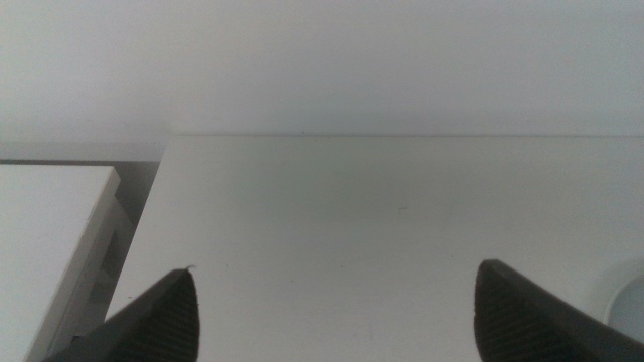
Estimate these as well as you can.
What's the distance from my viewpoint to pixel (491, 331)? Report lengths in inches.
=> I'd say 4.3 inches.
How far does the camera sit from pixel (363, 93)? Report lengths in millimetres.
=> Looks like 540 millimetres.
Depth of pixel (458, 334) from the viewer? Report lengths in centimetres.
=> I'd estimate 41.2 centimetres.
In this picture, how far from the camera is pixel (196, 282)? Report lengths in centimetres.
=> Approximately 45.6 centimetres.
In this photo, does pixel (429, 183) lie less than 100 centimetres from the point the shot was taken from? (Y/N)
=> Y
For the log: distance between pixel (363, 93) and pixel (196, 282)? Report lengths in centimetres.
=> Just about 28.2 centimetres.
